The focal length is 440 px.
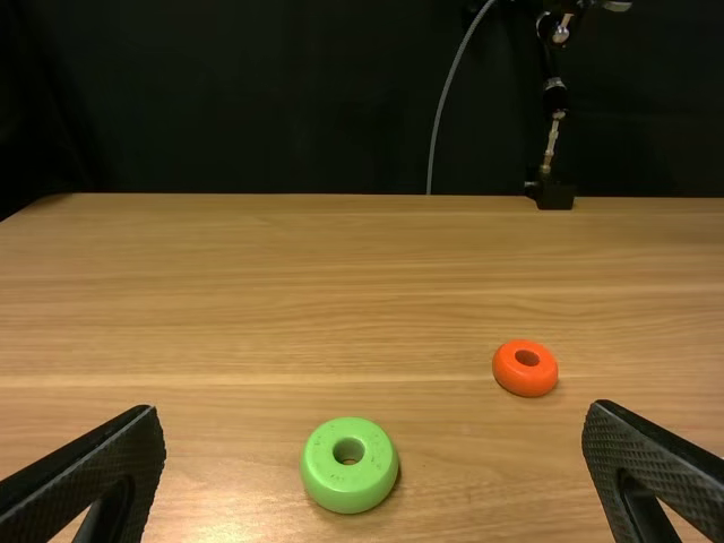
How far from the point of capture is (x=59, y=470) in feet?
0.206

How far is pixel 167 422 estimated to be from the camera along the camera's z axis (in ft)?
0.894

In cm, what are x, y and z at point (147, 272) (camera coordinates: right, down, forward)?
(-21.0, 0.3, 42.5)

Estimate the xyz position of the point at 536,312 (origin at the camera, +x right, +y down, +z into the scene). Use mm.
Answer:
(148, 38, 381)

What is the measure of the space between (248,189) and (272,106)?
0.135 m

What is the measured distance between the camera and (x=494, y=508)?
0.229 m

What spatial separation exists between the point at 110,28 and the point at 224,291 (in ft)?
1.443

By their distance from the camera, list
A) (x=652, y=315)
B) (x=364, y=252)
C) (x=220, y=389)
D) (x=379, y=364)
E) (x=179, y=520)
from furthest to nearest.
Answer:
(x=364, y=252), (x=652, y=315), (x=379, y=364), (x=220, y=389), (x=179, y=520)

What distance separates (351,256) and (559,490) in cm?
28.6

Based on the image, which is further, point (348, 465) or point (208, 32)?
point (208, 32)

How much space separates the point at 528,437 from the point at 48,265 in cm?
45.8

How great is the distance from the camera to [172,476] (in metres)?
0.241

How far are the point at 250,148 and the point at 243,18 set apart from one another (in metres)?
0.174

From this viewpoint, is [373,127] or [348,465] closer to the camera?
[348,465]

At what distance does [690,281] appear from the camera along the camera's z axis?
432 mm

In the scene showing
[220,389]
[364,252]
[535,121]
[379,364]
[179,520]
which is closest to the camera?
[179,520]

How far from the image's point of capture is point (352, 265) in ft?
1.457

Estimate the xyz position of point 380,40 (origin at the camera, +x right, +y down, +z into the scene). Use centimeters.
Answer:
(2.0, -31.5, 60.5)

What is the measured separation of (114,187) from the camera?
69.2cm

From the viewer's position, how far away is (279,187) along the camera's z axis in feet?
2.304

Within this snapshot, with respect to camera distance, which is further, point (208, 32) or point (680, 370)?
point (208, 32)

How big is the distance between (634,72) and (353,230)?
49.4 cm

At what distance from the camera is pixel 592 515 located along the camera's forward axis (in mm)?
228
